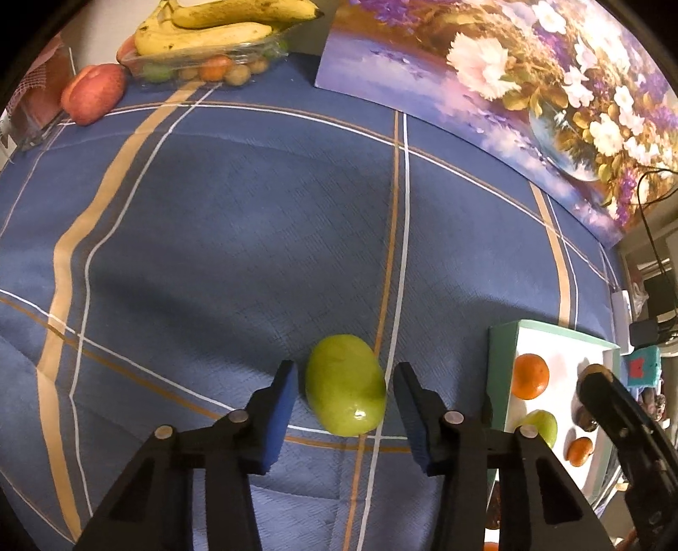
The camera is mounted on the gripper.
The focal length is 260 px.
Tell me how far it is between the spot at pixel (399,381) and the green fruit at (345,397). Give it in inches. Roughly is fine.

1 in

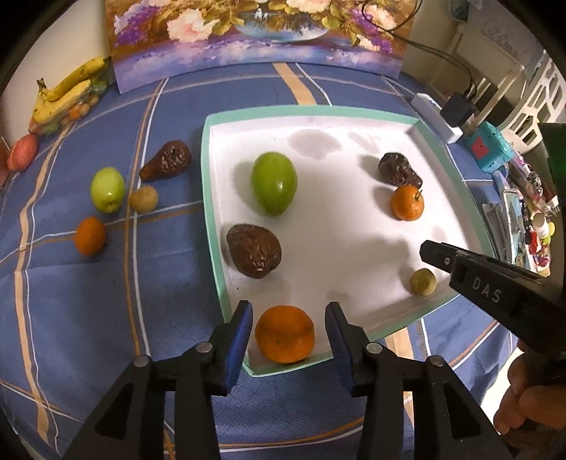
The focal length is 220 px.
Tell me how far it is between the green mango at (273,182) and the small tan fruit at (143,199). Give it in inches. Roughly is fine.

4 in

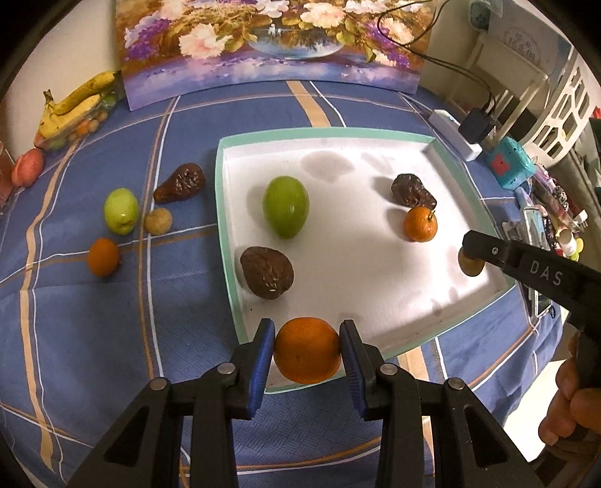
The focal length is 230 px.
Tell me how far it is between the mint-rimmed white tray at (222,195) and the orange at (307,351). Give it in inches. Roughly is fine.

5 in

